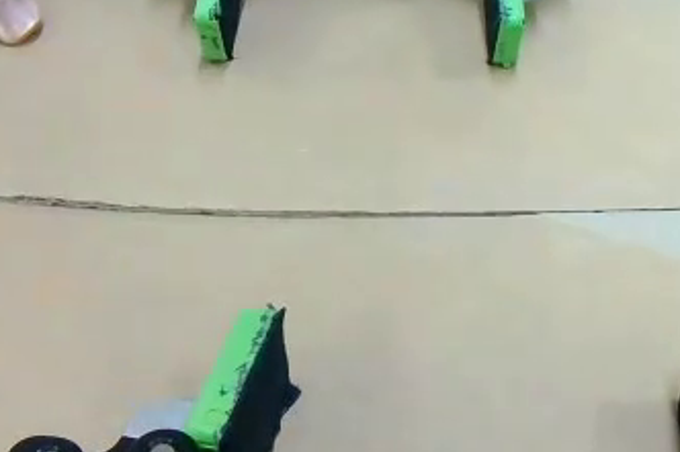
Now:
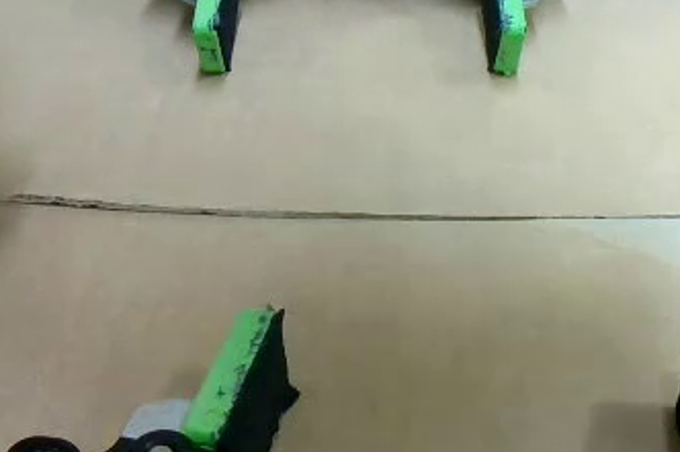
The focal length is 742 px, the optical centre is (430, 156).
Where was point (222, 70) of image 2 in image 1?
[224, 58]
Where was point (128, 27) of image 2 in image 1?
[131, 16]
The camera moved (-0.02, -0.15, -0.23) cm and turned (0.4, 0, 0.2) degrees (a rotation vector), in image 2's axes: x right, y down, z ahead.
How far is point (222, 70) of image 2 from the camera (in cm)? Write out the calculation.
Same point in image 1: (224, 58)
Lens distortion: too large to triangulate
Depth ≈ 22.4 cm
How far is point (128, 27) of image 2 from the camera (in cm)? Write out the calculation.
Same point in image 1: (131, 16)
Lens distortion: too large to triangulate
Depth ≈ 24.2 cm
